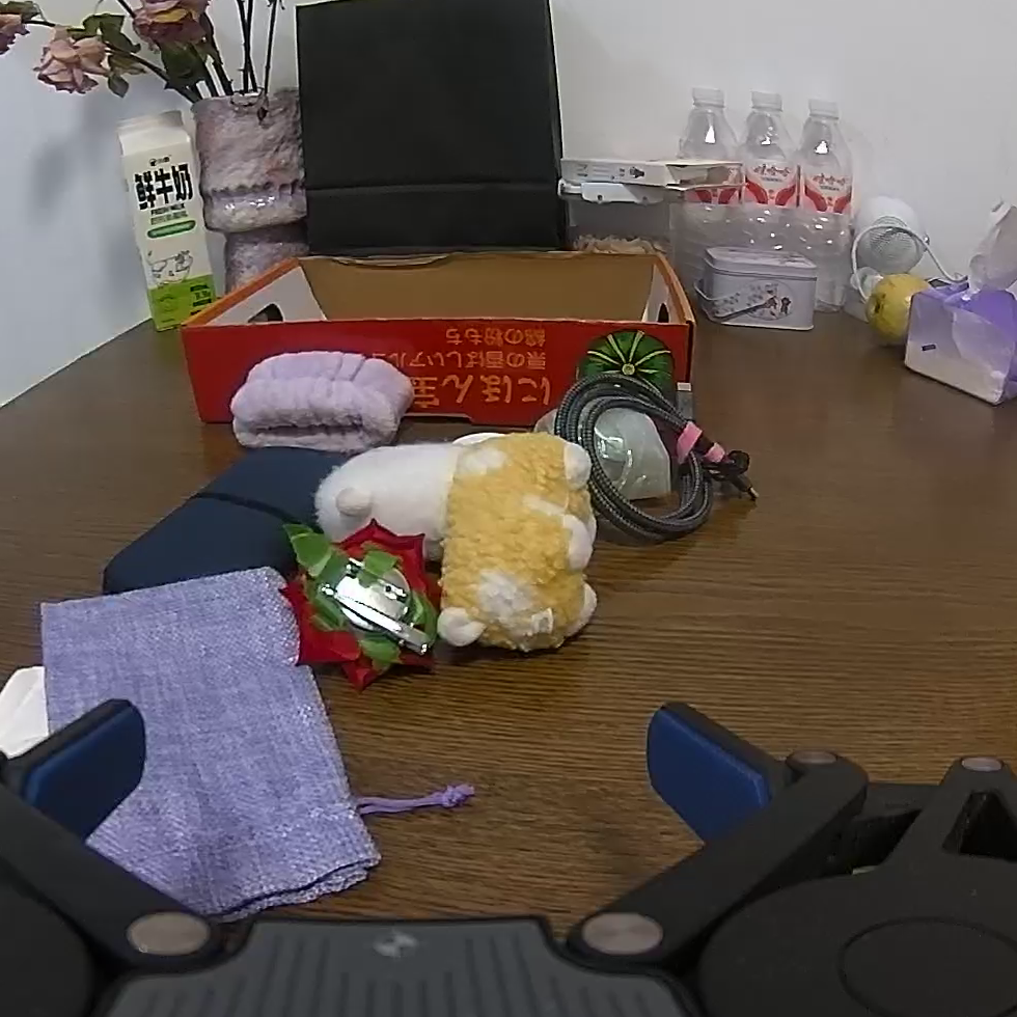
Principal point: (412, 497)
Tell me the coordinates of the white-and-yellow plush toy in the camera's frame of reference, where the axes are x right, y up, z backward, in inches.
(1.7, -0.1, -10.7)
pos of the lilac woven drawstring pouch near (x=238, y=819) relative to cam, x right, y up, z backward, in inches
(-1.9, -3.5, -8.7)
